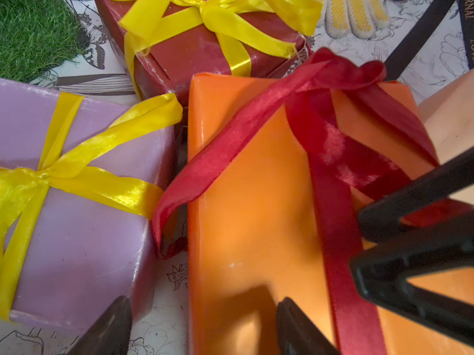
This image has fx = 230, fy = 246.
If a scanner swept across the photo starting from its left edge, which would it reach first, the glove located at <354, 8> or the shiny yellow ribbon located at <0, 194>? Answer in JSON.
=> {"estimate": "the shiny yellow ribbon"}
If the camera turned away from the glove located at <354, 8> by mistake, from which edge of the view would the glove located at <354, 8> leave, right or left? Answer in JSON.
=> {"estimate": "right"}
